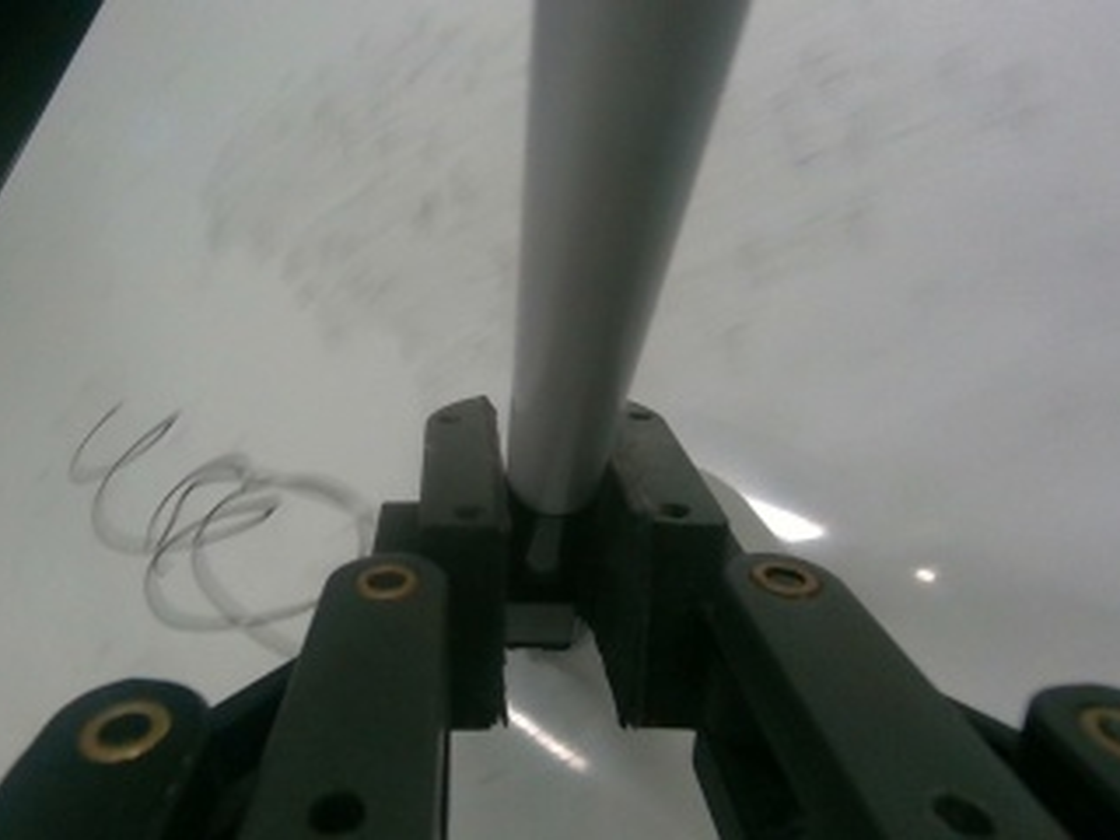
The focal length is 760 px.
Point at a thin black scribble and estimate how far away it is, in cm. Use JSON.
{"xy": [243, 491], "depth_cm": 16.2}
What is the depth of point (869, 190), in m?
0.112
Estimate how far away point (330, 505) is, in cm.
14.8
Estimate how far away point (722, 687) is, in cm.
7.2
